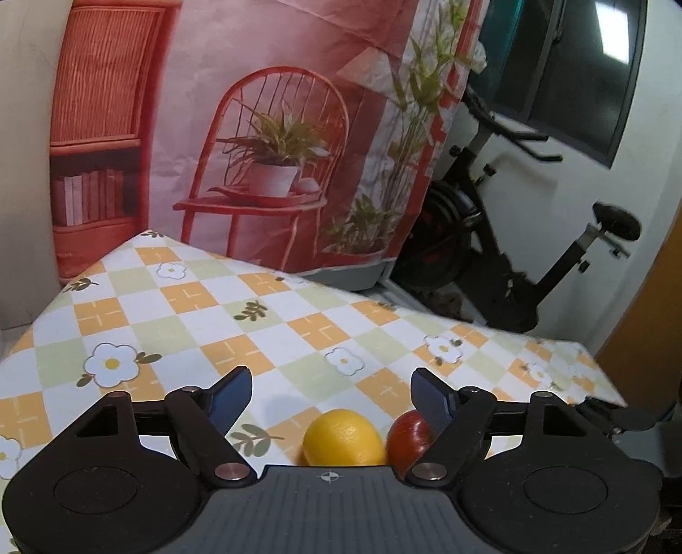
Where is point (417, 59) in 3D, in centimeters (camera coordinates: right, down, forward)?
(24.6, -68.8, 88.1)

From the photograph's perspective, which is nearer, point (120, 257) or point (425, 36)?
point (120, 257)

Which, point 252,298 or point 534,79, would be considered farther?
point 534,79

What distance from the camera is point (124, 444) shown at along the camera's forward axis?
5.8 centimetres

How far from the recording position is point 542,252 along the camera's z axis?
1310 mm

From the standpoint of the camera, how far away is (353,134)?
0.91m

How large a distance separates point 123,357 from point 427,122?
115.6 cm

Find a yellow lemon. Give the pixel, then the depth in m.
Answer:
[343,438], 0.216 m

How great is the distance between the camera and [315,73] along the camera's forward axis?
708mm

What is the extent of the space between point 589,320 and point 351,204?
3.804 ft

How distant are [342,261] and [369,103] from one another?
55.8cm

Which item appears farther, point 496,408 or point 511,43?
point 511,43

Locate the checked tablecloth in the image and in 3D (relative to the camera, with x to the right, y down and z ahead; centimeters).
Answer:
(194, 313), at (-16.3, 4.0, 34.8)

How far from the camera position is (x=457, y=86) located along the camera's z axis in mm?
1072

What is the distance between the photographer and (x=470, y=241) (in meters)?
1.33

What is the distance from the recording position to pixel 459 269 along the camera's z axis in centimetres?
135.6

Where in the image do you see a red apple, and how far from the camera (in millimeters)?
(408, 437), 225 millimeters

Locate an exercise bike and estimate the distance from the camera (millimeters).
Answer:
(494, 278), 1227 millimeters

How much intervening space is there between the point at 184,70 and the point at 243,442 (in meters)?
0.64

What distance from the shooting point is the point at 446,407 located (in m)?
0.10

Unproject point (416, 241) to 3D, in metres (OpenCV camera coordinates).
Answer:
(0.332, -0.156, 1.452)
